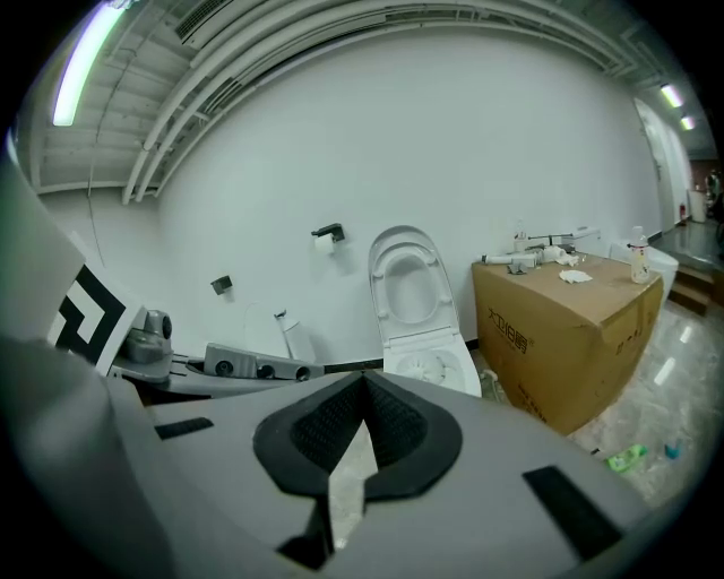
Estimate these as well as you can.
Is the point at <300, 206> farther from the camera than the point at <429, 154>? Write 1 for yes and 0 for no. 1
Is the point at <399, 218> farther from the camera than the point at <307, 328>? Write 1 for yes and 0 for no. 0
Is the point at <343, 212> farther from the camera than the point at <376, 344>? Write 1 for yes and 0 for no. 0
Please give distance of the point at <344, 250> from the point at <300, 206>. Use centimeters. 43.2 centimeters
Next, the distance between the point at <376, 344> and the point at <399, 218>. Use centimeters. 89.3 centimeters
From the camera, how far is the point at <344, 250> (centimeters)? 108.5 centimeters
